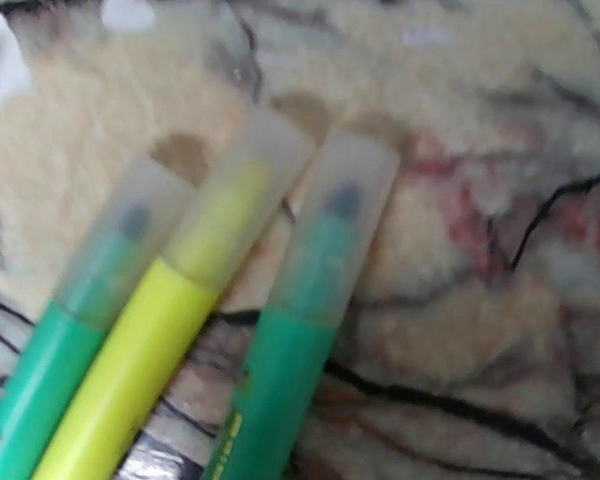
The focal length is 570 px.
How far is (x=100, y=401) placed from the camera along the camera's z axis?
10.5 centimetres

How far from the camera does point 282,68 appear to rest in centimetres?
11.7

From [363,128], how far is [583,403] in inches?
3.09

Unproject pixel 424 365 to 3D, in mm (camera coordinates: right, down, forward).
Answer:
(26, 26, 113)

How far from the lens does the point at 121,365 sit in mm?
106

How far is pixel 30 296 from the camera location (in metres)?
0.12

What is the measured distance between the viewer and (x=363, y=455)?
11.4cm

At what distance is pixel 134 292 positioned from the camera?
0.11 metres

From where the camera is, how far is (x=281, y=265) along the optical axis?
0.11 meters

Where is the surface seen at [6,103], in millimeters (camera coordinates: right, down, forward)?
(-73, -34, 123)

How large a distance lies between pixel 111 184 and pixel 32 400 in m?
0.05

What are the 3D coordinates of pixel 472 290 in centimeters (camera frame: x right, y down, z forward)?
(3.6, 1.0, 11.3)

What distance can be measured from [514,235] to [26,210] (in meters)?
0.11

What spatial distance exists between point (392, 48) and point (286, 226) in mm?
45

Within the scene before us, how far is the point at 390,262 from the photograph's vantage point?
114mm

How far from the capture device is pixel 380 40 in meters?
0.12

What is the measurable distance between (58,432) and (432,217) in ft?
0.30

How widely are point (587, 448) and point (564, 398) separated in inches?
0.59
